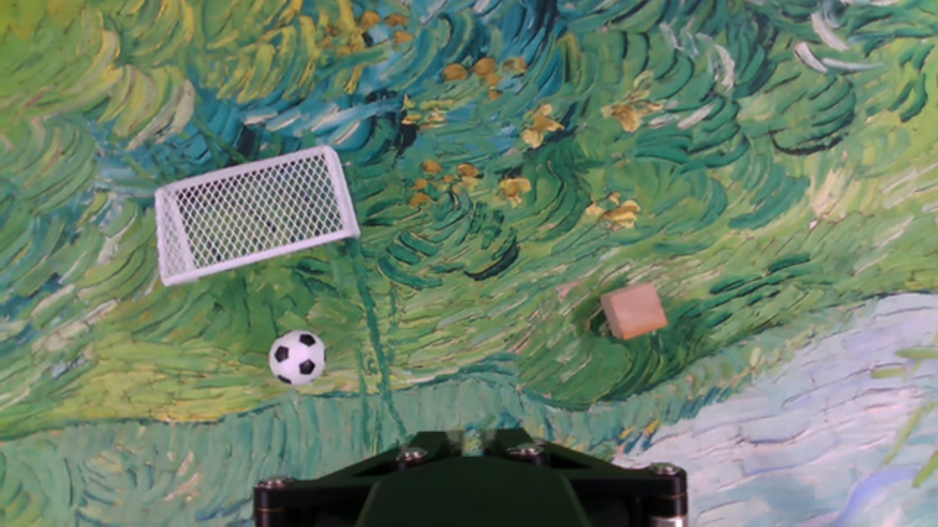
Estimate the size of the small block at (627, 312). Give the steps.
Real size ≈ 3.6 cm
Edges: (607, 320), (659, 302)
Size in pixels = sqrt((659 - 607)^2 + (320 - 302)^2) = 55 px
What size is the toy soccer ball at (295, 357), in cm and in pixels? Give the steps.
Real size ≈ 3.4 cm
Edges: (270, 357), (324, 357)
Size in pixels = 324 - 270 = 54 px
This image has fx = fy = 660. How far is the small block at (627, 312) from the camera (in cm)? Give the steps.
Distance = focal length * real size / size in pixels = 660 * 3.6 / 55 = 43.2 cm
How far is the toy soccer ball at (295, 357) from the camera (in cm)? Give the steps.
Distance = focal length * real size / size in pixels = 660 * 3.4 / 54 = 41.6 cm
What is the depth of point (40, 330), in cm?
44.1
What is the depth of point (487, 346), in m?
0.46
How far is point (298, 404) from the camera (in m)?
0.45
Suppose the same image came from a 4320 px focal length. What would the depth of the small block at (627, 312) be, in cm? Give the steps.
Distance = focal length * real size / size in pixels = 4320 * 3.6 / 55 = 282.8 cm
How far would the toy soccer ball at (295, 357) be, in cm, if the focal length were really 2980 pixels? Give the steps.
Distance = focal length * real size / size in pixels = 2980 * 3.4 / 54 = 187.6 cm
